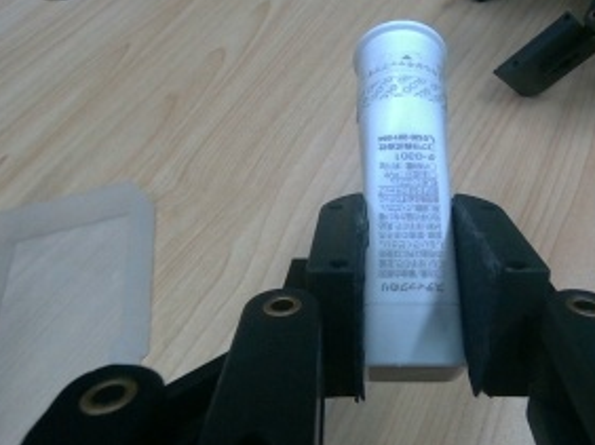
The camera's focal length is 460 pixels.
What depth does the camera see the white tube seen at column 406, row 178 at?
In camera coordinates, the white tube seen at column 406, row 178 has a depth of 10.2 cm.
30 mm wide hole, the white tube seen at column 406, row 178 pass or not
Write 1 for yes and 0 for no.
1
